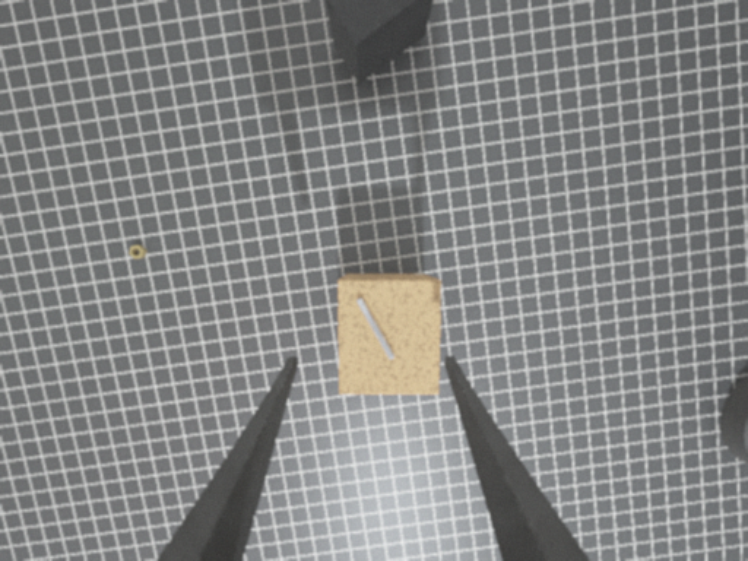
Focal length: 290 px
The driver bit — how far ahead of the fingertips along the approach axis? 2.6 cm
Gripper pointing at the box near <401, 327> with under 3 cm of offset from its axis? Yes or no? Yes
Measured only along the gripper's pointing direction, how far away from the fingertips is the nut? 10.3 cm
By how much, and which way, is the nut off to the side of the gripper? 19.3 cm to the left
